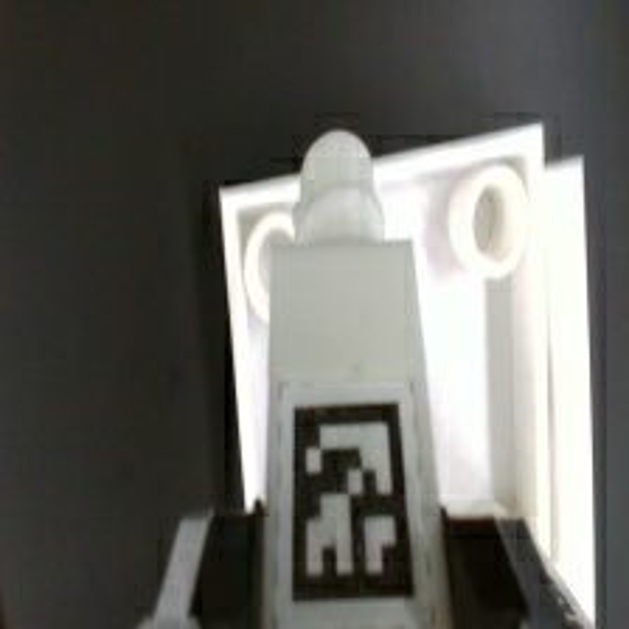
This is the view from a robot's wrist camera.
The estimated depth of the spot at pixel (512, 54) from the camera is 0.250 meters.
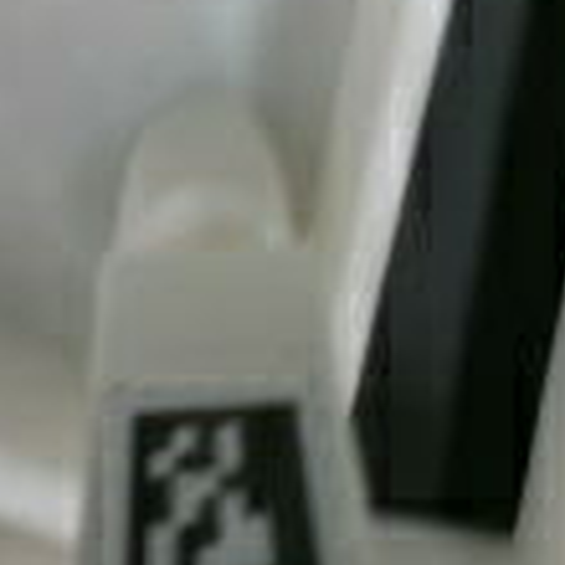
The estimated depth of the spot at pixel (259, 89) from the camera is 0.149 meters.
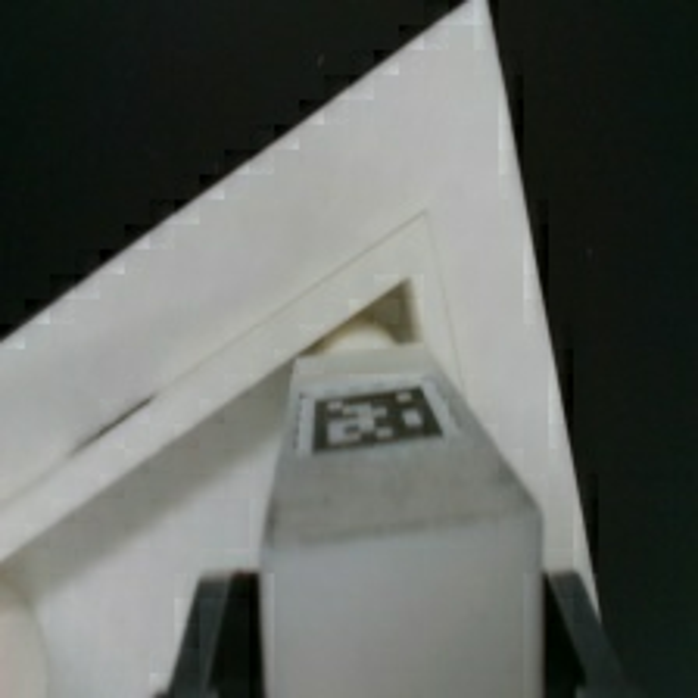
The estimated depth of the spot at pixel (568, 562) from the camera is 0.121 meters.
